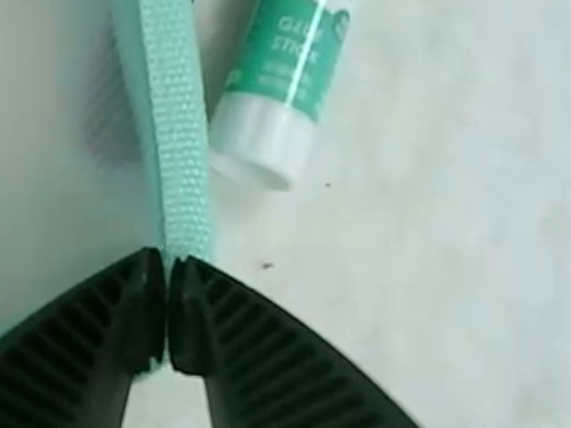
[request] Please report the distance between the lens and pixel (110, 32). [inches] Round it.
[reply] 6in
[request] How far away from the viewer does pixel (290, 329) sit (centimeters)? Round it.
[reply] 11cm
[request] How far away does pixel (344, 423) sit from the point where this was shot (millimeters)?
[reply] 92mm
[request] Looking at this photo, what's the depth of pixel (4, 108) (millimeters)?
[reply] 147mm
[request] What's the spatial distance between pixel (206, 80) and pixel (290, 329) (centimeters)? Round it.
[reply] 7cm
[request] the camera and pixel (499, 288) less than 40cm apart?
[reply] yes
